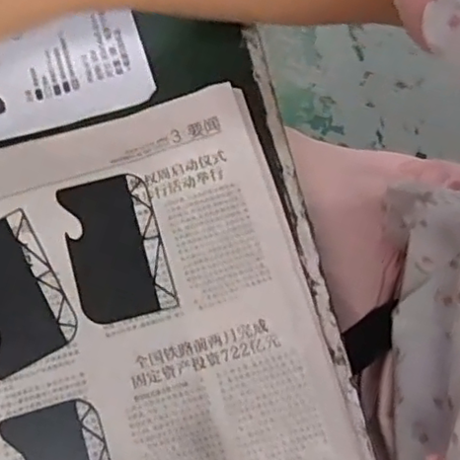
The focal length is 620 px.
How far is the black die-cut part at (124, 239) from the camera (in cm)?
35.7
